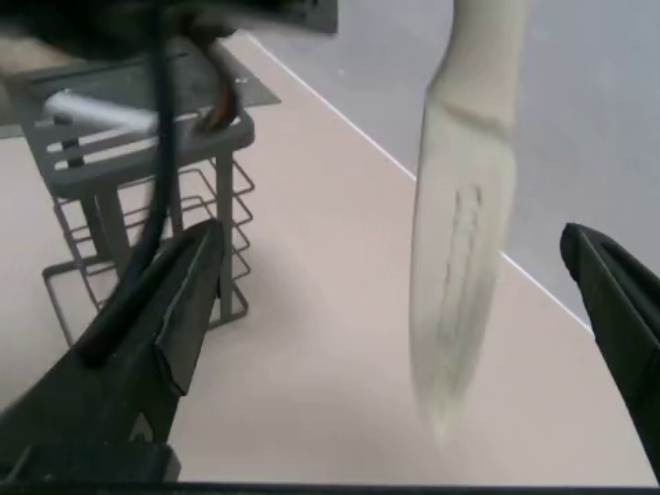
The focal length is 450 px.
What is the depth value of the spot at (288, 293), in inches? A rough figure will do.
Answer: About 19 inches
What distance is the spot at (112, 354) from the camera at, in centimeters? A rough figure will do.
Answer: About 8 centimeters
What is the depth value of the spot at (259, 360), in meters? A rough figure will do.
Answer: About 0.41 meters
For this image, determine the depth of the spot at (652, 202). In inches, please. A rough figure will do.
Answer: About 17 inches
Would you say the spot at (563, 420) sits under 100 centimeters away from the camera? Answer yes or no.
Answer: Yes
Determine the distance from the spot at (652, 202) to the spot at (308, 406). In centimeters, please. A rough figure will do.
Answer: About 40 centimeters
